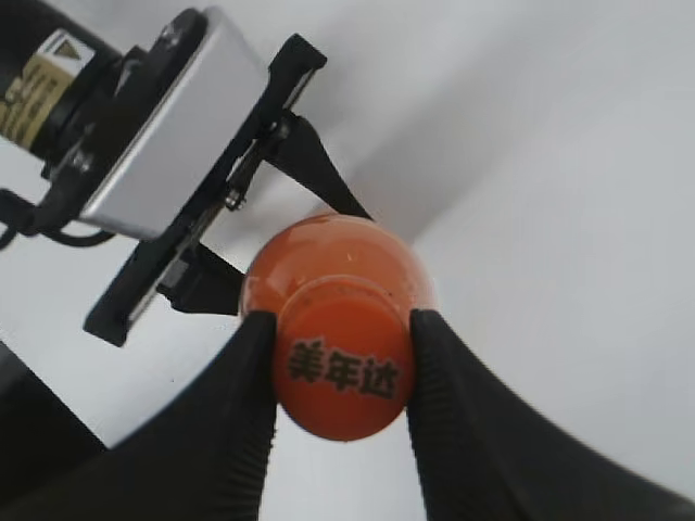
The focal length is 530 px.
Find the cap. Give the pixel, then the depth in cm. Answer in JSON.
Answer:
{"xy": [342, 370], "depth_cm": 10.2}

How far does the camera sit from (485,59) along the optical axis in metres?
0.336

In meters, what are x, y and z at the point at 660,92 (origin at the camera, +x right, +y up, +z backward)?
(0.196, 0.094, -0.340)

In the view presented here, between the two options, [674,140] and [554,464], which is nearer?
[554,464]

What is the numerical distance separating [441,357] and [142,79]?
117 mm

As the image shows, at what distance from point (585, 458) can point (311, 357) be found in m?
0.051

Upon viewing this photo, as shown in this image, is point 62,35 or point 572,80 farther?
point 572,80

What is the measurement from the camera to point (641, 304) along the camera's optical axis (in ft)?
1.142

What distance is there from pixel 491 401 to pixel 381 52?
0.290 metres

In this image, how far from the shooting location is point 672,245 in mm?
346

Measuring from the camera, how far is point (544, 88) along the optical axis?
338 millimetres

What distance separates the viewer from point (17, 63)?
188 millimetres

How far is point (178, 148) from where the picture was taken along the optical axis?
15.3 cm

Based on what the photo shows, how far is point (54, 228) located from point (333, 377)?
0.328 feet

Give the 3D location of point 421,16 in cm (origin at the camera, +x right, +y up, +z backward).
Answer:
(4.5, 13.9, -33.4)

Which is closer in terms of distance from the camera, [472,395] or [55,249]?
[472,395]

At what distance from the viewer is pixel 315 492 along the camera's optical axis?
34.9 centimetres

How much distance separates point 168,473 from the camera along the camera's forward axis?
0.211 feet
